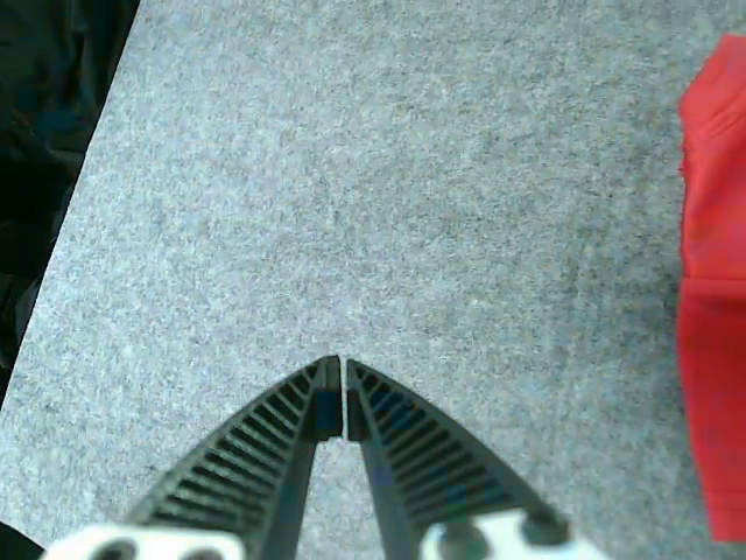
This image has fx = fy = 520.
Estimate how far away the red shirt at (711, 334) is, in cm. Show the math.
Physical size ≈ 18.2 cm
Opposite edges: (711, 55), (711, 533)
Size in the image = 533 − 55 = 478 px
Distance from the camera = focal length × physical size ÷ size in the image = 520 × 18.2 ÷ 478 = 19.8 cm
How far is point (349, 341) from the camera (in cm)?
28.7
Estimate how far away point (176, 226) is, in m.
0.357
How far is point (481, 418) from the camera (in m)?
0.249
